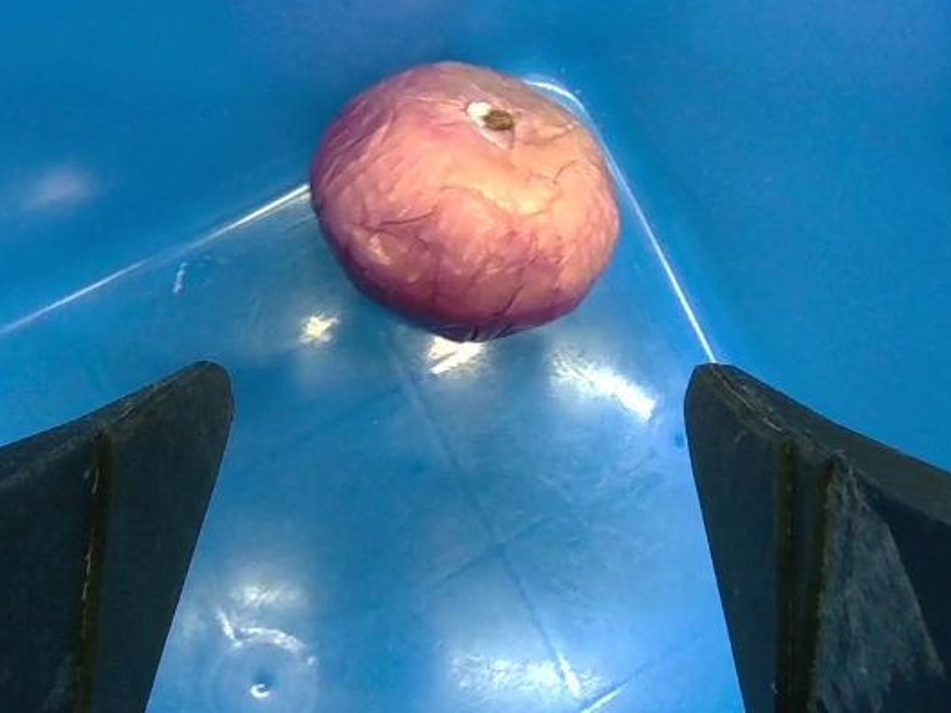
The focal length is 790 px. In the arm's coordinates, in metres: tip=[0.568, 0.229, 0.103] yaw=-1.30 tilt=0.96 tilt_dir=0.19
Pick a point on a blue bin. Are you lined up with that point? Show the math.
Blue bin: pixel (65, 35)
Spot straight below the gripper: (432, 369)
Error right in the picture ≈ -0.061 m
Error up in the picture ≈ 0.052 m
Picture right, in the arm's axes = (cos(yaw), sin(yaw)) = (cos(-1.30), sin(-1.30)) = (0.267, -0.964)
Picture up, in the arm's axes = (-sin(yaw), cos(yaw)) = (0.964, 0.267)
Move = error right × picture right + error up × picture up = -0.061 × (0.267, -0.964) + 0.052 × (0.964, 0.267) = (0.034, 0.073) m
Target = tip + move = (0.568, 0.229) + (0.034, 0.073) = (0.602, 0.302) m
Length of the move = √(0.034² + 0.073²) = 0.081 m
Lined up (within 0.02 m)? 0.081 ≥ 0.02, so no
